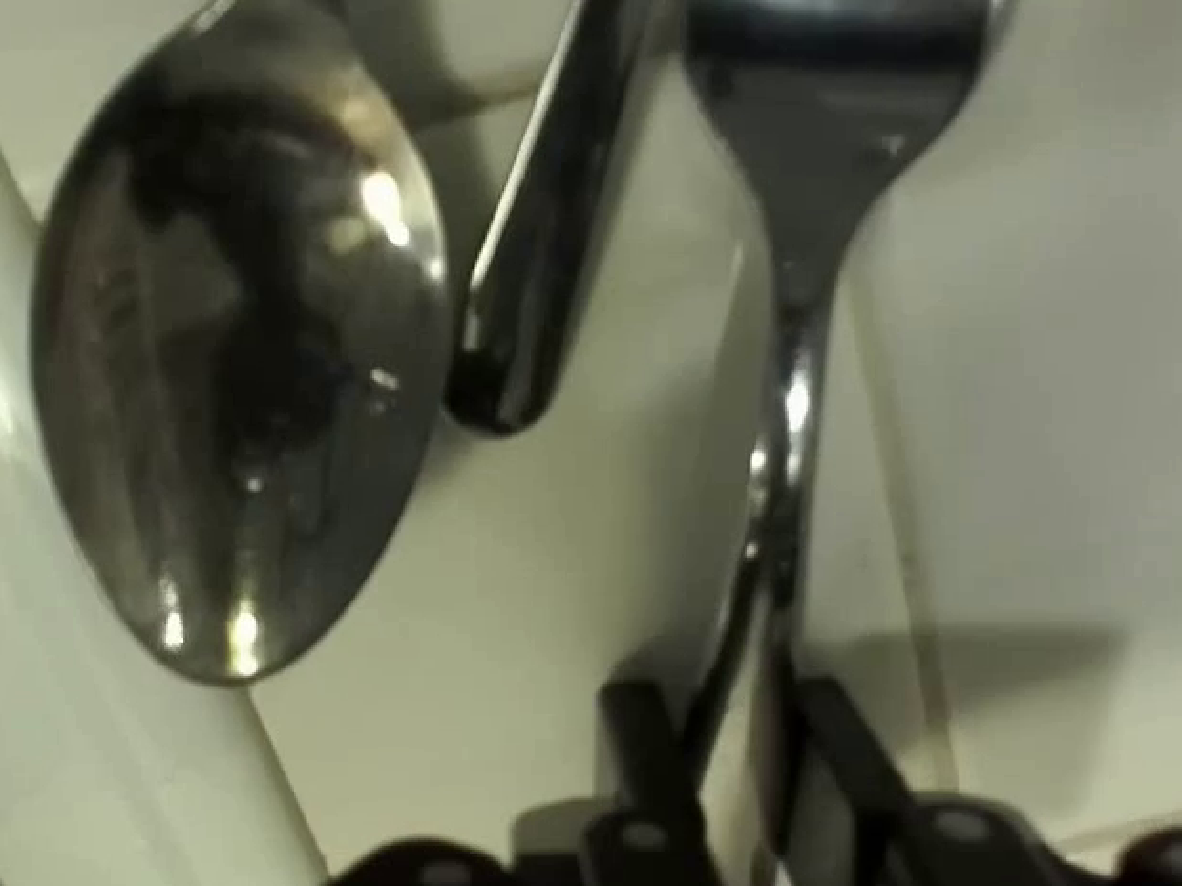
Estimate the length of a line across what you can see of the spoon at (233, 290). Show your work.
Real size: about 5.9 cm
Edge pixels: (180, 31), (307, 646)
Apparent size = sqrt((307 - 180)^2 + (646 - 31)^2) = 628 px
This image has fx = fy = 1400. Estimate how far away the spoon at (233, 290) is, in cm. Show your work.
Distance from the camera = focal length * real size / apparent size = 1400 * 5.9 / 628 = 13.2 cm
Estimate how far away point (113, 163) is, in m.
0.126
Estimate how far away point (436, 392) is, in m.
0.134
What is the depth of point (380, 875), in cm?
11.9
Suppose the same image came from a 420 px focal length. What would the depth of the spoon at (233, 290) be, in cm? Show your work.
Distance from the camera = focal length * real size / apparent size = 420 * 5.9 / 628 = 3.9 cm
